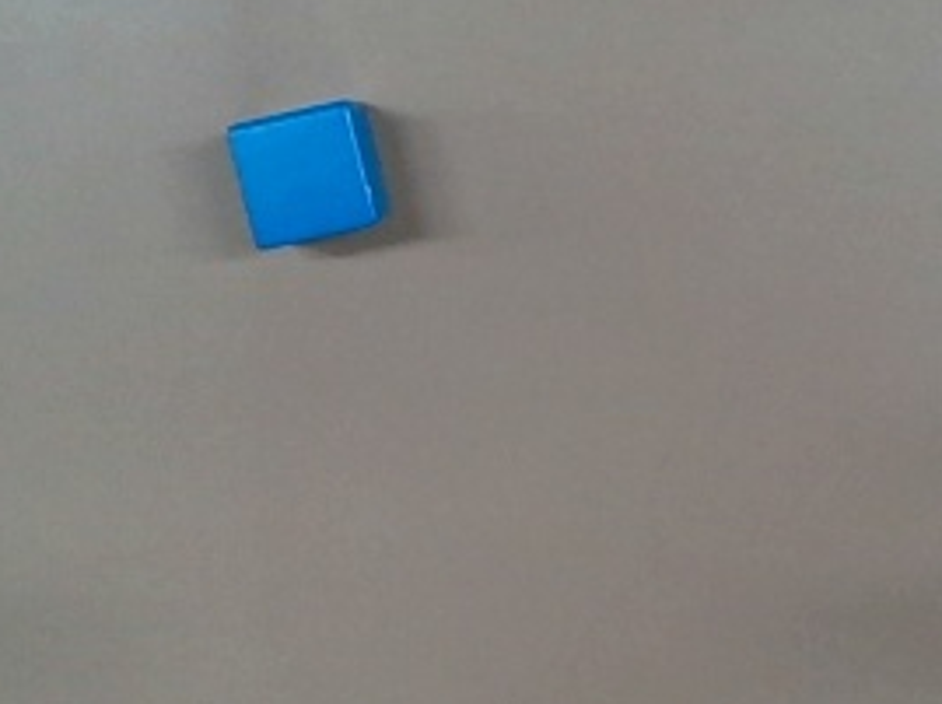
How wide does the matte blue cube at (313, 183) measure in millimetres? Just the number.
53

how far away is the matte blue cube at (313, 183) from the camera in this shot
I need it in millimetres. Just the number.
528

